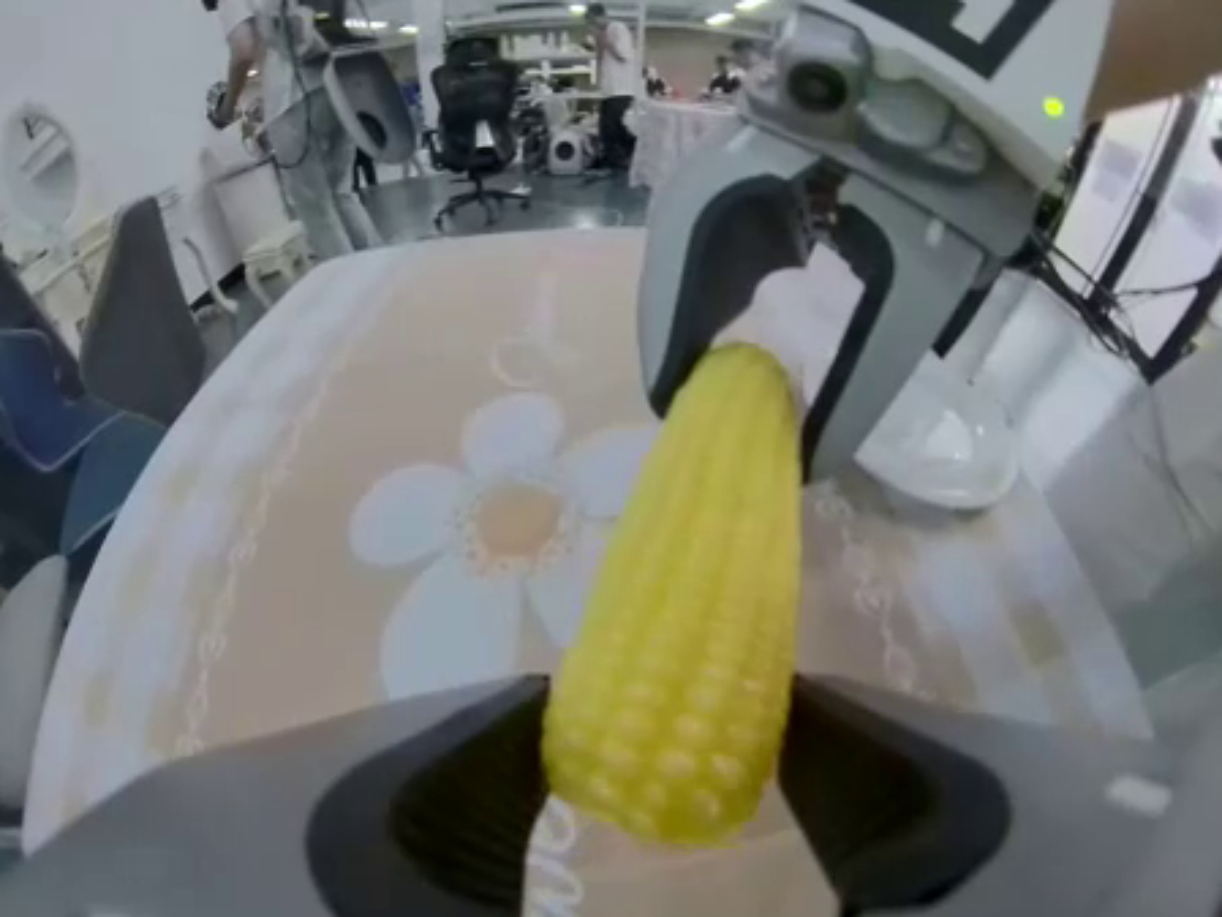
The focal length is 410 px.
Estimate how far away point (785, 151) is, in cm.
10.6
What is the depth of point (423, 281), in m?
0.343
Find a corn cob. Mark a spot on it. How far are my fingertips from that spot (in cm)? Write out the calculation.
Where the fingertips would meet: pixel (681, 663), depth ≈ 11.0 cm
Corn cob: pixel (692, 591), depth ≈ 7.7 cm
Ahead = object depth - fingertip depth = 7.7 - 11.0 = -3.3 cm
Right of the fingertips ≈ 0.0 cm
Down from the fingertips ≈ -3.1 cm
Straight-line distance = √(ahead² + right² + down²) = √((-3.3)² + 0.0² + (-3.1)²) = 4.5 cm
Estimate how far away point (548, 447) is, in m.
0.217
